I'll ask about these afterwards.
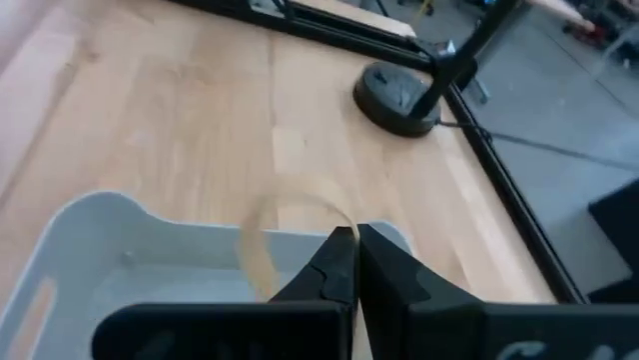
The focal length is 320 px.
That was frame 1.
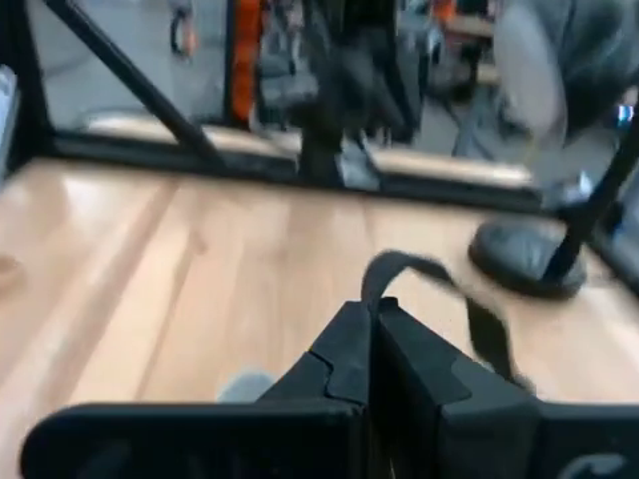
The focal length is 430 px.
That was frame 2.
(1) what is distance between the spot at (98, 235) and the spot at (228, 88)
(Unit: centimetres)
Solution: 201.8
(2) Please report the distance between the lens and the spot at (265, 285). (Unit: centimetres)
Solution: 40.5
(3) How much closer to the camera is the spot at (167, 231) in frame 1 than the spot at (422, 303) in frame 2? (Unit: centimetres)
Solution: 22.1
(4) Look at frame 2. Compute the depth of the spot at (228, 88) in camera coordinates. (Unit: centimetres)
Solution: 227.0
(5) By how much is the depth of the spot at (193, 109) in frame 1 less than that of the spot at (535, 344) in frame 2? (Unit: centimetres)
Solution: 6.9
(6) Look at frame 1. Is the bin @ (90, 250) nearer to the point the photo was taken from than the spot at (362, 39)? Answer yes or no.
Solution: Yes.
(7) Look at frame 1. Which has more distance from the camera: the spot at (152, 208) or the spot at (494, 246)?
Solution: spot at (494, 246)
